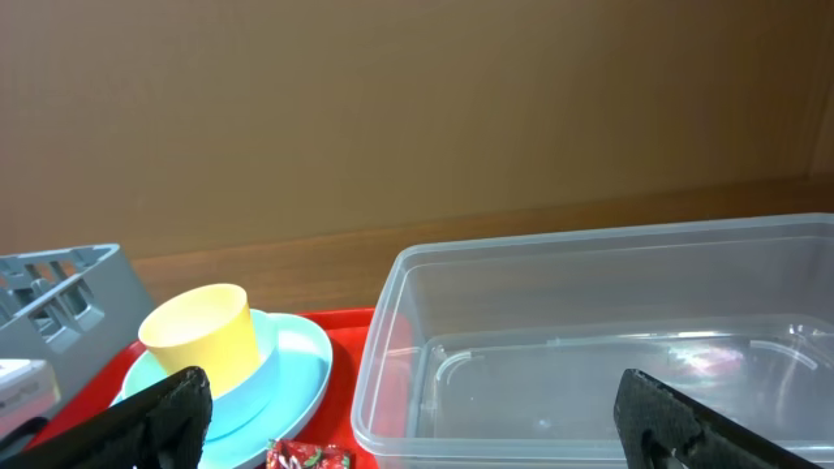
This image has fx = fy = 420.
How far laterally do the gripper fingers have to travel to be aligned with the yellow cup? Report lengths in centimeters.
left by 16.1
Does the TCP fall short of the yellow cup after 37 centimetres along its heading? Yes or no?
no
